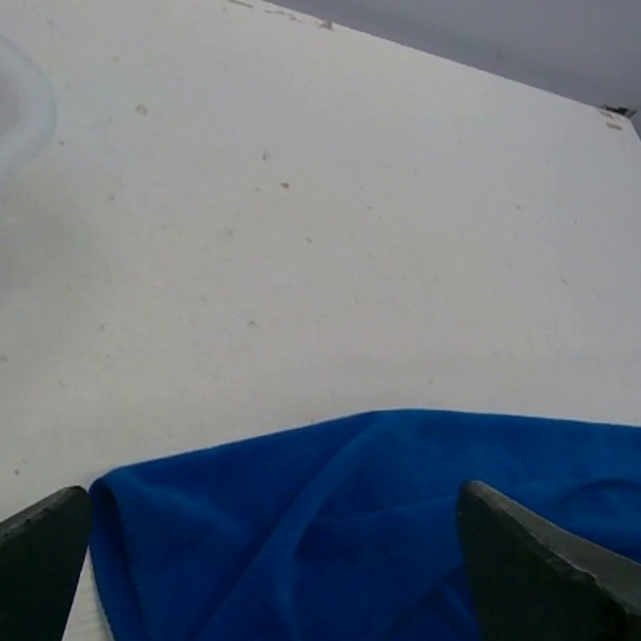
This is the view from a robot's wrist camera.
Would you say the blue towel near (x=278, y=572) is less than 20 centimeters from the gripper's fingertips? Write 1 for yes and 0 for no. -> 1
